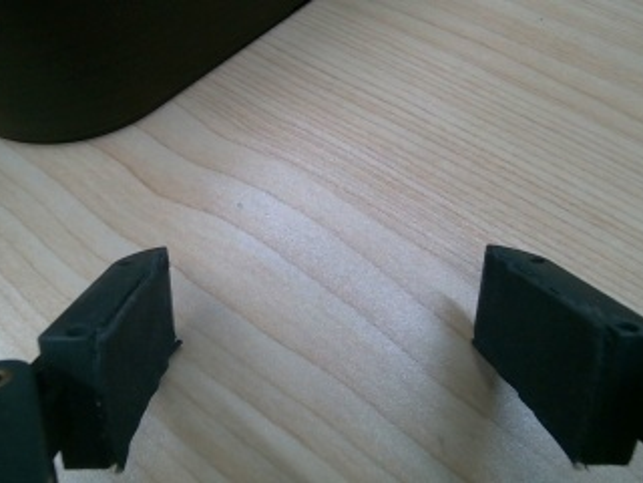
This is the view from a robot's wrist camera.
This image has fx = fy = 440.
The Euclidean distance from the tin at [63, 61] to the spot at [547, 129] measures 142 mm.
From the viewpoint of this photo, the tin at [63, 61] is 106 mm away.
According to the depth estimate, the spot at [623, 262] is 120 mm from the camera.
